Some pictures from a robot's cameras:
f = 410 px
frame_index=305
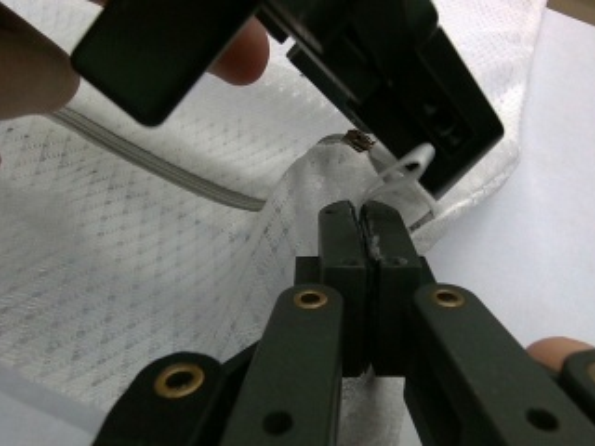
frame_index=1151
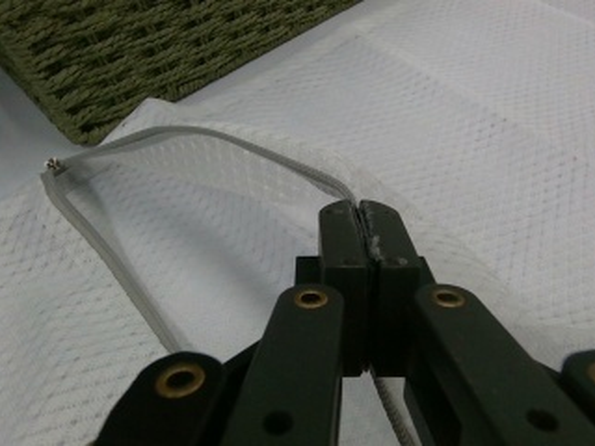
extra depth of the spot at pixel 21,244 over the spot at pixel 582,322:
5.4 cm
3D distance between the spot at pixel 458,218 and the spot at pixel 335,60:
15.0 cm
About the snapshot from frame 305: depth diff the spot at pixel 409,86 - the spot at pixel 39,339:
-3.4 cm
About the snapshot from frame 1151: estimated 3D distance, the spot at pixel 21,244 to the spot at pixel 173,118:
10.1 cm
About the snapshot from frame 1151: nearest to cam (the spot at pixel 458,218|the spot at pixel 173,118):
the spot at pixel 458,218
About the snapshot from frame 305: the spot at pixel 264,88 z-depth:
20.5 cm
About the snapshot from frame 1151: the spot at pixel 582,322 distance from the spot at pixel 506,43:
20.9 cm
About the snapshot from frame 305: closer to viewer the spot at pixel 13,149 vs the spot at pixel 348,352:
the spot at pixel 348,352
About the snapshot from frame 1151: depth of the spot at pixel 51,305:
18.6 cm
